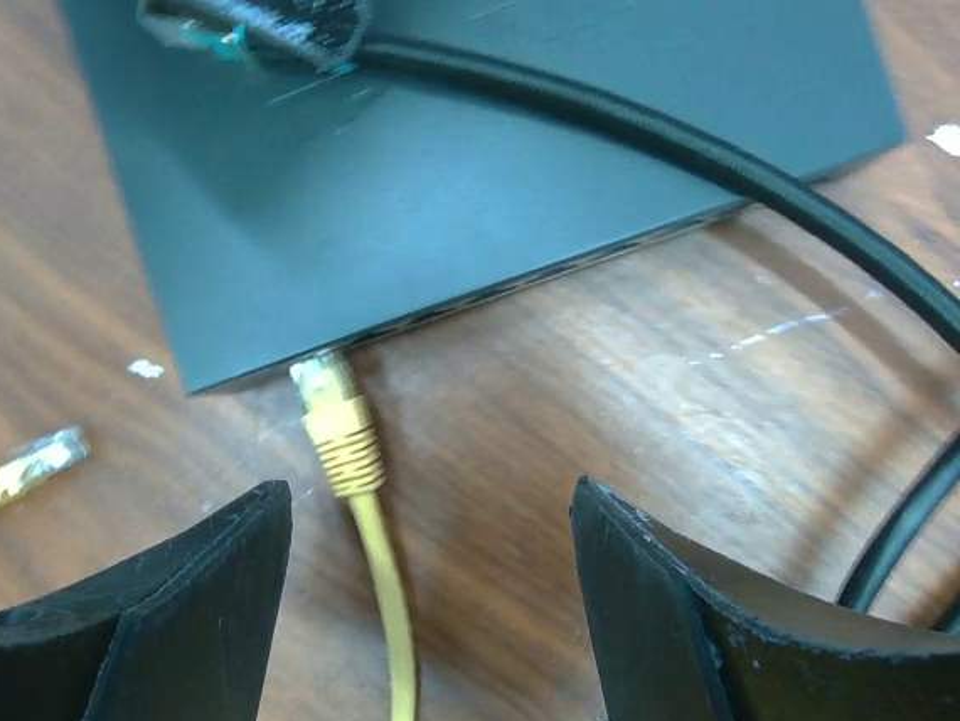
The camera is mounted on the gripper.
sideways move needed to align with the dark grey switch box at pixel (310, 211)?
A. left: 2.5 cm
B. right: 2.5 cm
A
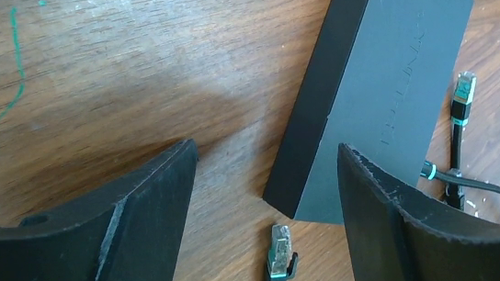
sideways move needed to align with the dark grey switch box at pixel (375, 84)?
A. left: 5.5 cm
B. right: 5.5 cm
B
